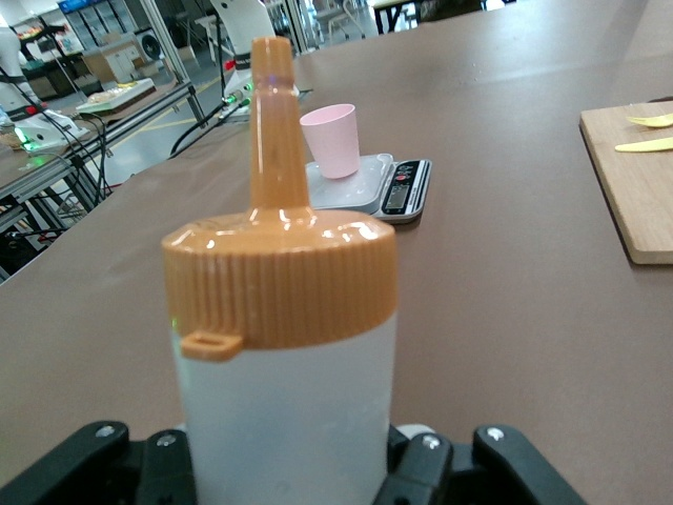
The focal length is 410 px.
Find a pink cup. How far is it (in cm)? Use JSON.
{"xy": [328, 126], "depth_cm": 51.0}
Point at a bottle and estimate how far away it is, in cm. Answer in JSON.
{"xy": [281, 289], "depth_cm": 7.8}
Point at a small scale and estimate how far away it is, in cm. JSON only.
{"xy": [386, 189], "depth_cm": 53.7}
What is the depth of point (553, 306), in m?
0.349
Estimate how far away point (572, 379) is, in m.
0.294
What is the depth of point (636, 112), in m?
0.542
